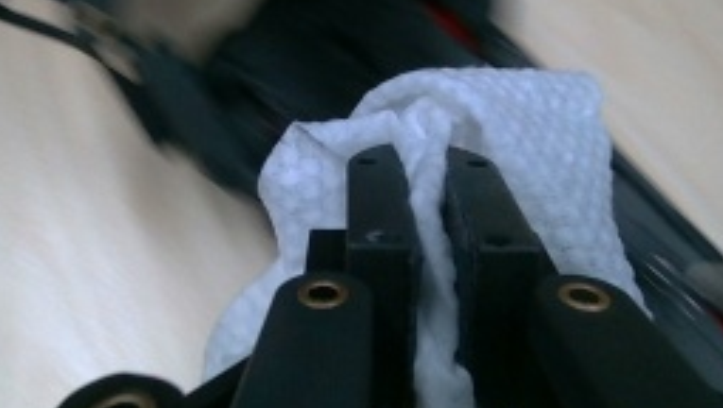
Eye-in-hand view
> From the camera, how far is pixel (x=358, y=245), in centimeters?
About 7.2 cm from the camera.
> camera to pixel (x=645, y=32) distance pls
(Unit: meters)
Around 0.186 m.
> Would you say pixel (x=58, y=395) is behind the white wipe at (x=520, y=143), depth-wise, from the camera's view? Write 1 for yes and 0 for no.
1
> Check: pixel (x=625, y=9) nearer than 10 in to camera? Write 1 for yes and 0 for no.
1
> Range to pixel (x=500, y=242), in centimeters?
Maybe 7.4 cm.
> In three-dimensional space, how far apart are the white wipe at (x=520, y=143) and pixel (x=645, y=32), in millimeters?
About 119 mm, straight-line.
